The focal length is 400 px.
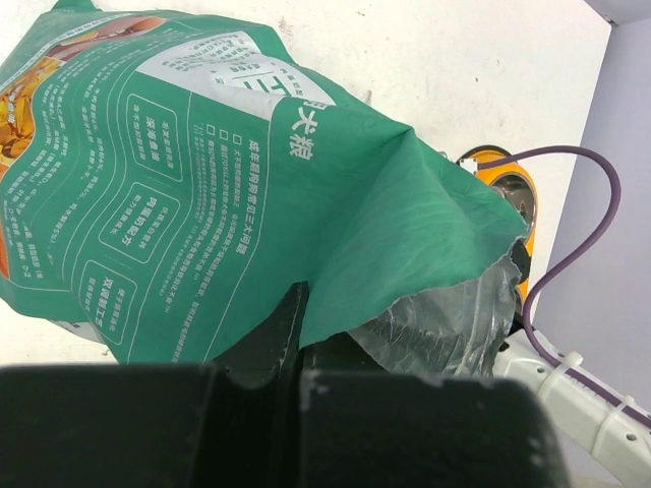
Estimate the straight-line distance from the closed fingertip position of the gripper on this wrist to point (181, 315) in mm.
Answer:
50

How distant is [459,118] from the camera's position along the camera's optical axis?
1.912ft

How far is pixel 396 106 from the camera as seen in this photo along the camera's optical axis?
0.523 m

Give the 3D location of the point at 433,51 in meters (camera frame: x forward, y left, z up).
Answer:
(0.536, -0.149, 0.266)

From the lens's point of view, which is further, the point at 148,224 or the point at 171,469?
the point at 148,224

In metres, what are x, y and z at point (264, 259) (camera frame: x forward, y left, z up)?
(0.144, 0.021, -0.004)

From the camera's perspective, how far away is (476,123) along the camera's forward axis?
60.3 cm

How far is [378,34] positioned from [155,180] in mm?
424

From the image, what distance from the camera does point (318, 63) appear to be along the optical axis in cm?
45.9

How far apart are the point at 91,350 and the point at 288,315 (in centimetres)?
37.5

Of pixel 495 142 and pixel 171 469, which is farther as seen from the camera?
pixel 495 142

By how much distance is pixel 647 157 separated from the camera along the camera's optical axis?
69.1cm

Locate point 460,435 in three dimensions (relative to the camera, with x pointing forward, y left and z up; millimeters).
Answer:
(30, -10, -14)

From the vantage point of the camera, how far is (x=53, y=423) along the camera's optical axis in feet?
0.099

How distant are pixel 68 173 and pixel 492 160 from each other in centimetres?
57.9

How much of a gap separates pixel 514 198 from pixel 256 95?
1.958 ft

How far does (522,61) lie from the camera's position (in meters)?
0.627

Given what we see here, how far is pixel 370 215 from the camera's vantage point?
0.109m

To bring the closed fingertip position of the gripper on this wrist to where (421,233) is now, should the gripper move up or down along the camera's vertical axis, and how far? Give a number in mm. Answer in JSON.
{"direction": "up", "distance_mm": 21}

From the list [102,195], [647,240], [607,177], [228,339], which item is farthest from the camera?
[607,177]

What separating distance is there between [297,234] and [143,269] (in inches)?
2.70

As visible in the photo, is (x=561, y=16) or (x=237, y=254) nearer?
(x=237, y=254)

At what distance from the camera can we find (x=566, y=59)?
2.230 ft

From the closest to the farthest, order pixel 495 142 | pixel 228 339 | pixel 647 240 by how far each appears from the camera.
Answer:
pixel 228 339, pixel 495 142, pixel 647 240

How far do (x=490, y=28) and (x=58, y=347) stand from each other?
681mm

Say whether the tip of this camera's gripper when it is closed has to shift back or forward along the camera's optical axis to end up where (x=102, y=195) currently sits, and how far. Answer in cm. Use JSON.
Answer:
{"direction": "forward", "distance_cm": 2.4}

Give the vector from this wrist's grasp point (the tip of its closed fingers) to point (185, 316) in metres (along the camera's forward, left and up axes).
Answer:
(0.003, 0.048, -0.009)
